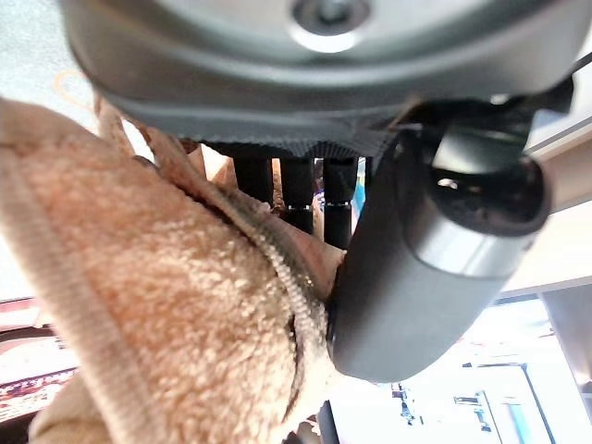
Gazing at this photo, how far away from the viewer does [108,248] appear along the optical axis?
0.063 meters

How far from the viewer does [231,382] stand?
69mm

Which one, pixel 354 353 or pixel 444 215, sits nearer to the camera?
pixel 444 215

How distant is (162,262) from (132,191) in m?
0.019

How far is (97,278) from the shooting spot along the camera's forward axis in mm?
61

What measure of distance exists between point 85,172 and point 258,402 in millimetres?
69

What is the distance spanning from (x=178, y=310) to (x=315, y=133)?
5.2 cm

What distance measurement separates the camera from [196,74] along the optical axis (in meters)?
0.050

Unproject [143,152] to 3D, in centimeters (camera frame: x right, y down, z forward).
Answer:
(-4.7, -2.3, 8.0)

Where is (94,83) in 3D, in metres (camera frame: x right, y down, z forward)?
(-0.042, -0.029, 0.055)

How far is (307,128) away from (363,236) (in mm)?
29

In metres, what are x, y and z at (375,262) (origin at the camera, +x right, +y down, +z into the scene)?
(0.015, 0.007, 0.065)

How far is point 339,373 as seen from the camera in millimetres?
101

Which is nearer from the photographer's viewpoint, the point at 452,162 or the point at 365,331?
the point at 452,162

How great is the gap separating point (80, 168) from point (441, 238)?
0.079 metres

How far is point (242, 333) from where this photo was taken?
0.073 m

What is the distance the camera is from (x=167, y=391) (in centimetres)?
6.0

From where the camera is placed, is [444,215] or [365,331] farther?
[365,331]

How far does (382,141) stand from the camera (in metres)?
0.062

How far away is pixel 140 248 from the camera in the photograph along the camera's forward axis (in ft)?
0.217

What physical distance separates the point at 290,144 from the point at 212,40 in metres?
0.033
